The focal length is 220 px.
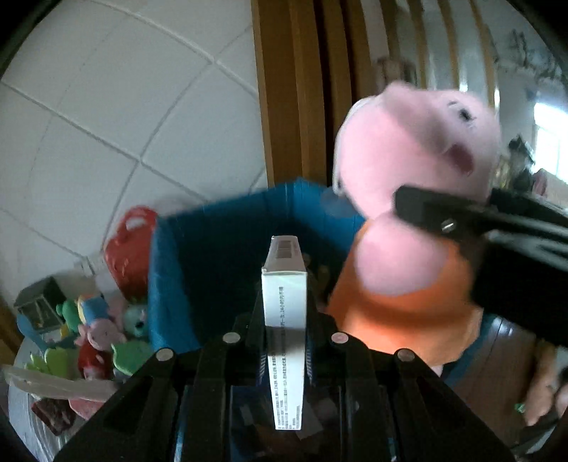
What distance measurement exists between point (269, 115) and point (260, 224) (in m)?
0.342

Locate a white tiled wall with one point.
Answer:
(107, 107)

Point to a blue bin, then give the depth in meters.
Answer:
[213,248], 0.540 meters

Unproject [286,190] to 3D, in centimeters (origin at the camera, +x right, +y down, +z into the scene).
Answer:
(0.8, -13.3, 58.5)

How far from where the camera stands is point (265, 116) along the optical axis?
1.994 feet

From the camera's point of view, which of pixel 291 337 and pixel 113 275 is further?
pixel 113 275

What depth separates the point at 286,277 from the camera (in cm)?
8.7

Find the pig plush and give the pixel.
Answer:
(408, 149)

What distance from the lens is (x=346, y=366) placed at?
0.065 meters

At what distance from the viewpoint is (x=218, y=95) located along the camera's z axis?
1.880ft

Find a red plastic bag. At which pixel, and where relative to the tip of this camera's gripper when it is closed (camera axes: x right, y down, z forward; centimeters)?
(131, 245), offset (-43.0, -1.9, 38.0)

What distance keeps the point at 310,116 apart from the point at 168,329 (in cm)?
68.8

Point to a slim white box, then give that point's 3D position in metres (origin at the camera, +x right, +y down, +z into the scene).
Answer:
[284,284], at (0.000, 0.018, 0.087)

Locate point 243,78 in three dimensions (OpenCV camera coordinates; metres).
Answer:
(-0.135, -0.541, 0.576)

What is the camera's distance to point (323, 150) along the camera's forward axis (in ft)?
2.320

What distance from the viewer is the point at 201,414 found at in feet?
0.143

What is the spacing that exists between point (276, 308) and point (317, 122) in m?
0.704

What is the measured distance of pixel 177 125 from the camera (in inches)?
22.01

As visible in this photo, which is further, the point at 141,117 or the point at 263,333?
the point at 141,117

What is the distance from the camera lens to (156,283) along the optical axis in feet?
0.810

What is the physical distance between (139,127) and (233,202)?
40.7cm
